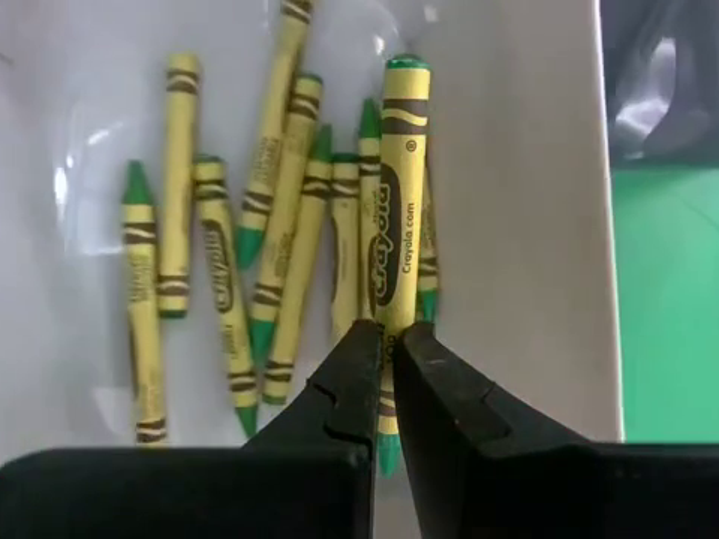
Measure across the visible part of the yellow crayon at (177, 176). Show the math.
Physical size ≈ 7.9 cm
Endpoints: (172, 317), (183, 55)
Size in the image = √((183 - 172)² + (317 - 55)²) = 262 px
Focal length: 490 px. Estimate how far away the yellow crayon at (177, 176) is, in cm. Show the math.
Depth = focal length × physical size / size in the image = 490 × 7.9 / 262 = 14.8 cm
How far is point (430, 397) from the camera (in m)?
0.075
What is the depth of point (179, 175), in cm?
14.6
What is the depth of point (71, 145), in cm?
14.3
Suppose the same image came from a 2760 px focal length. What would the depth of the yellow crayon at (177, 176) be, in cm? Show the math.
Depth = focal length × physical size / size in the image = 2760 × 7.9 / 262 = 83.2 cm
